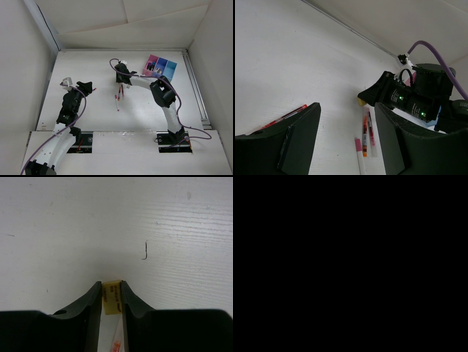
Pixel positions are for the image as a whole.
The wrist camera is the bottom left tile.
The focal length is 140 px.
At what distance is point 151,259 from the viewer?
0.483 feet

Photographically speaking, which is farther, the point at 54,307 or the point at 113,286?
the point at 54,307

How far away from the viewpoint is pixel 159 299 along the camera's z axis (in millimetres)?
150

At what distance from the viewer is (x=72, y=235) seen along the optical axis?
16.0 centimetres

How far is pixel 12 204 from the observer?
17.0 cm

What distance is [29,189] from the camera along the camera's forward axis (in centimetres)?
16.5

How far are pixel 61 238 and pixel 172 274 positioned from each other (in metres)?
0.127

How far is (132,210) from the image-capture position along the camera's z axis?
146 millimetres

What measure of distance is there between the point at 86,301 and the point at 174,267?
95 millimetres

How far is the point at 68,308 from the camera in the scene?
81 millimetres

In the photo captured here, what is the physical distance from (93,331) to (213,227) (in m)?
0.137

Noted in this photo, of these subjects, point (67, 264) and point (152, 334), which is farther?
point (67, 264)

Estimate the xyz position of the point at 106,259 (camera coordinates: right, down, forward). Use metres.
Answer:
(-0.012, -0.006, 0.156)

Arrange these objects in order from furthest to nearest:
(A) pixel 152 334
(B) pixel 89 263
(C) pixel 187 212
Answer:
(B) pixel 89 263, (C) pixel 187 212, (A) pixel 152 334

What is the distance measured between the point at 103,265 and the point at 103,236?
0.032 m

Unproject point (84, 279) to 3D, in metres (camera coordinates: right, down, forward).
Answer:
(-0.037, 0.016, 0.163)

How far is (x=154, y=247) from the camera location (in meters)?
0.145
